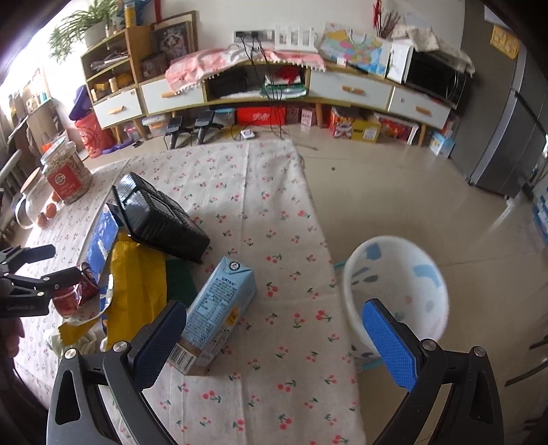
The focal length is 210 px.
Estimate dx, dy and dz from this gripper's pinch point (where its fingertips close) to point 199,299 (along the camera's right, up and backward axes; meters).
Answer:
(-0.071, -0.016, -0.050)

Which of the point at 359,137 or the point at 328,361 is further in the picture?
the point at 359,137

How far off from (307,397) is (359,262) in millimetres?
209

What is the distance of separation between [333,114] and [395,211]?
2.156 ft

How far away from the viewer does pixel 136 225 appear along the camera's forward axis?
159mm

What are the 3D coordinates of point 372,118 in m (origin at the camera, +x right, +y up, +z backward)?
(0.589, 0.749, -1.031)

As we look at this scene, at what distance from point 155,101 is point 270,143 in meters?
0.982

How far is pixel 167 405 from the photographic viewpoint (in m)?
0.154

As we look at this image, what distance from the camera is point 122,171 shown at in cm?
36.9

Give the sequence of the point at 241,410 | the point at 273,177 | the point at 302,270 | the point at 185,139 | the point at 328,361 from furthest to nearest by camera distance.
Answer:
the point at 185,139, the point at 273,177, the point at 302,270, the point at 328,361, the point at 241,410

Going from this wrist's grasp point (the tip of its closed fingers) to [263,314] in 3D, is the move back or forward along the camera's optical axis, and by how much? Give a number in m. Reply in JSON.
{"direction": "forward", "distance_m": 0.093}

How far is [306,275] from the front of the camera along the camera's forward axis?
25.5 cm

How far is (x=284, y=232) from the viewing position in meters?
0.288

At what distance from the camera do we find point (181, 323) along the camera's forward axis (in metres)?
0.099

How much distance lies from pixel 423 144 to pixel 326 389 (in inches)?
65.97

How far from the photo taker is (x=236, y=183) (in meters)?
0.338

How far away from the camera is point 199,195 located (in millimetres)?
324

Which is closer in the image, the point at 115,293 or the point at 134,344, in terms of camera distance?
the point at 134,344

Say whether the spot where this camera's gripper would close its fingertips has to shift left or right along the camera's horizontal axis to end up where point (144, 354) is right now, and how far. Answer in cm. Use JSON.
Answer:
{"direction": "left", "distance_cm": 5.1}

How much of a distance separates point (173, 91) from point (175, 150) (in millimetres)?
789

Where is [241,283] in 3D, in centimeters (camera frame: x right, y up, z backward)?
(-3.1, -3.9, -19.2)

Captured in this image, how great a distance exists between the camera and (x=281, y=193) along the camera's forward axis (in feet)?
1.097

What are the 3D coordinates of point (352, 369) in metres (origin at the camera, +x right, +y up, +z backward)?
(0.085, -0.141, -0.189)

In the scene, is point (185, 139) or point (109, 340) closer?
point (109, 340)

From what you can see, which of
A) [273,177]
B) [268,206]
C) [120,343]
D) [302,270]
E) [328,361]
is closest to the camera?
[120,343]

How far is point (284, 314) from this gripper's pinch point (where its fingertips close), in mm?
106

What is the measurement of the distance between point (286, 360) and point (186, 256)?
0.158 m
